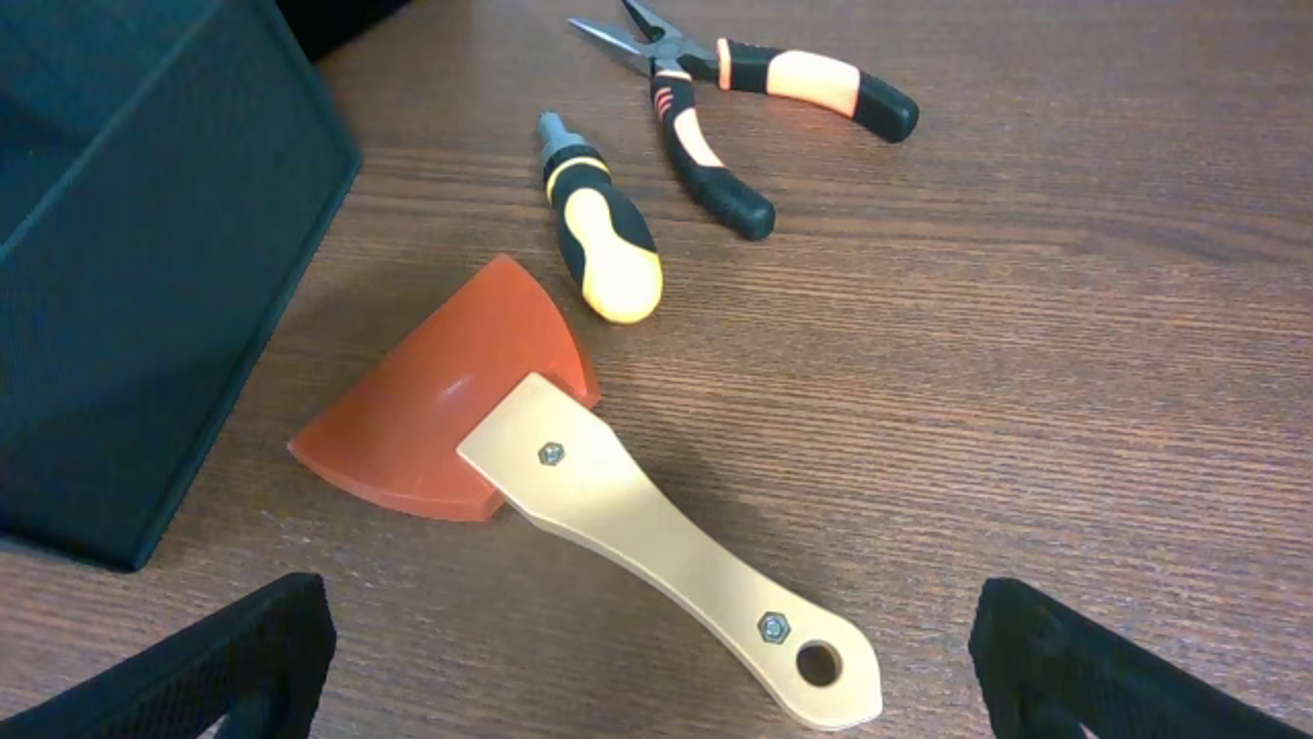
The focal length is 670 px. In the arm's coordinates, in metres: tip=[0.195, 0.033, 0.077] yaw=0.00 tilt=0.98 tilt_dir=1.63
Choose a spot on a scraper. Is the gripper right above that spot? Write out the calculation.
Scraper: at (503, 430)
Going straight down, the gripper lands at: (682, 685)
Error right in the image ~ -0.050 m
Error up in the image ~ 0.066 m
Image right, in the arm's axes = (cos(yaw), sin(yaw)) = (cos(0.00), sin(0.00)) = (1.000, 0.000)
Image up, in the arm's axes = (-sin(yaw), cos(yaw)) = (0.000, 1.000)
Move = error right * image right + error up * image up = -0.050 * (1.000, 0.000) + 0.066 * (0.000, 1.000) = (-0.050, 0.066) m
Goal = tip + move = (0.195, 0.033) + (-0.050, 0.066) = (0.145, 0.099) m
Length of the move = sqrt((-0.050)**2 + 0.066**2) = 0.083 m
Lined up (within 0.02 m)? 0.083 >= 0.02, so no
